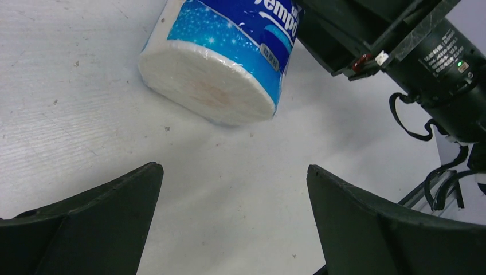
| forward gap from fingertips along the gripper's pointing direction to the roll at (218, 63) | 5 cm |
| lateral correction for the roll at (218, 63) | left by 1 cm |
